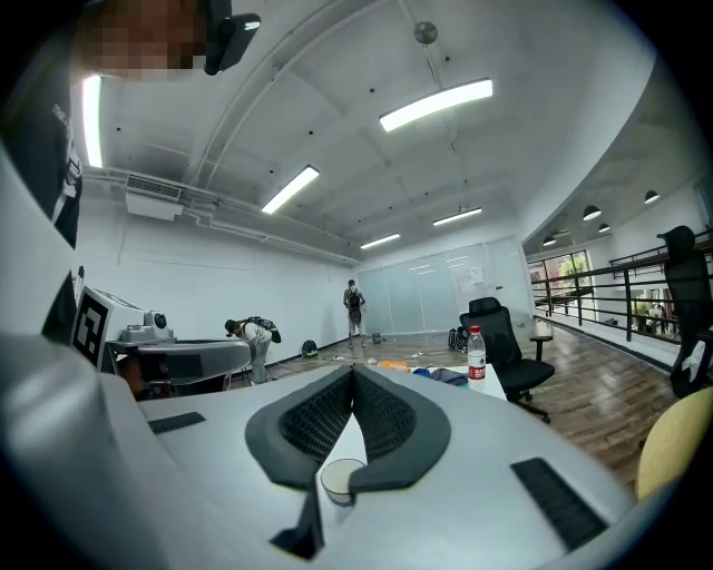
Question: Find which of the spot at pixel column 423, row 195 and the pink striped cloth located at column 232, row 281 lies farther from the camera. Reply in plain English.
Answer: I don't see the pink striped cloth anywhere in the frame.

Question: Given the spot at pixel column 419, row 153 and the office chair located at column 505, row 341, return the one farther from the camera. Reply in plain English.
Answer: The spot at pixel column 419, row 153 is farther.

